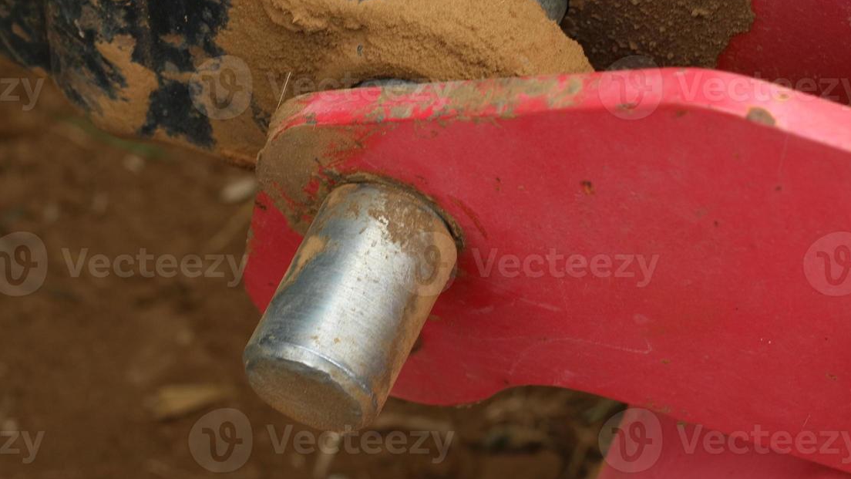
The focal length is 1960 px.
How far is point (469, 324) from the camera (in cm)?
41.5
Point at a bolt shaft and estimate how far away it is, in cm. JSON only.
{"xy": [349, 308], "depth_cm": 36.8}
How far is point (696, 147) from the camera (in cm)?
35.7
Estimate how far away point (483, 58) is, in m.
0.396
